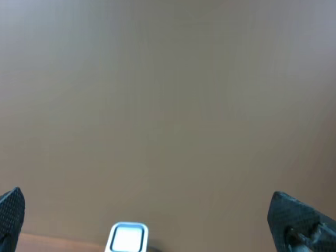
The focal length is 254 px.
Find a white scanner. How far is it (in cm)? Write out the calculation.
Position in the image: (126, 238)
Edge pixels: (108, 237), (148, 237)
Apparent size = 148 − 108 = 40 px
Actual size ≈ 9.1 cm
Depth = focal length × actual size ÷ apparent size = 254 × 9.1 ÷ 40 = 57.8 cm
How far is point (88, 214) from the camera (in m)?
0.69
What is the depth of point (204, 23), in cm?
59.6
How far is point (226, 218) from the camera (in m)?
0.60
